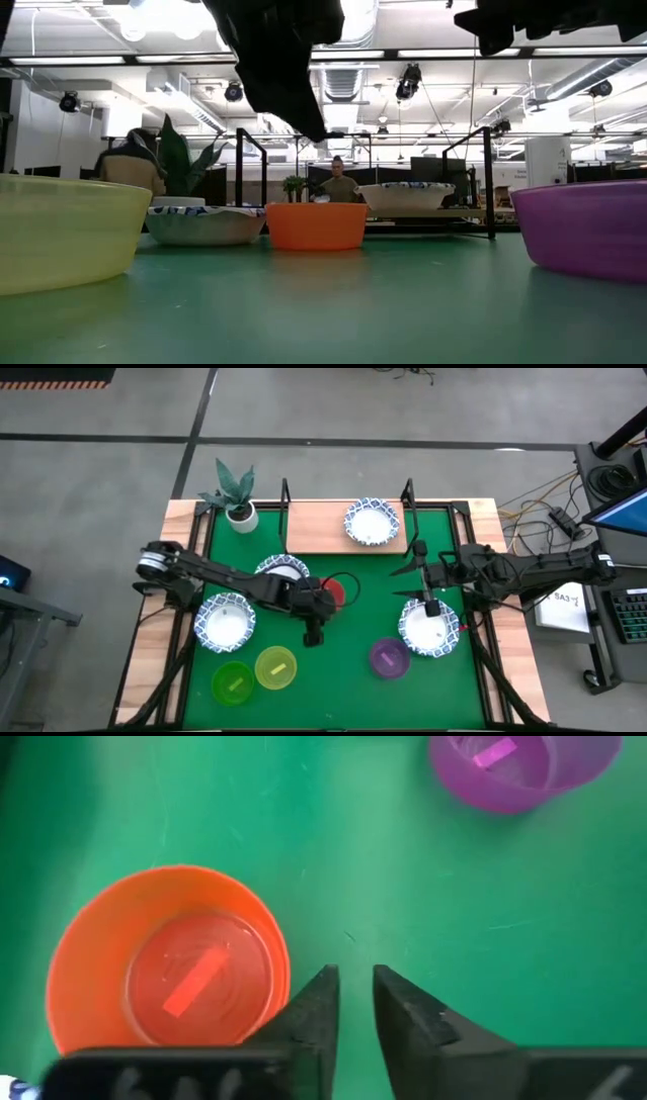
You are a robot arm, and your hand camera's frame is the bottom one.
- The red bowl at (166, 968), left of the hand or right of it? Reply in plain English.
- In this image, the red bowl at (166, 968) sits on the gripper's left.
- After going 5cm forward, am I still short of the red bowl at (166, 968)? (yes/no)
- Yes.
